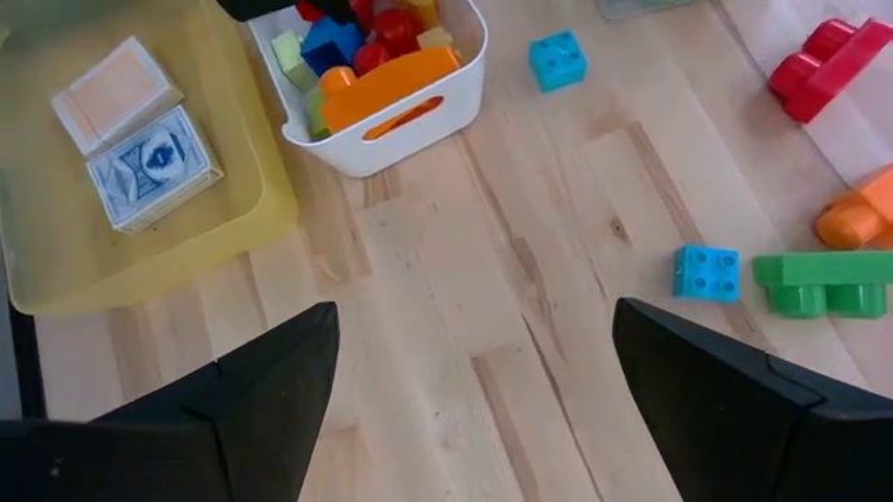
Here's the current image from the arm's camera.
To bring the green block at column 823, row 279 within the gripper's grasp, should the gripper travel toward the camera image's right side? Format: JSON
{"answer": "yes"}
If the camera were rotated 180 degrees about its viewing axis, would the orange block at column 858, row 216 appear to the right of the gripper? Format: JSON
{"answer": "no"}
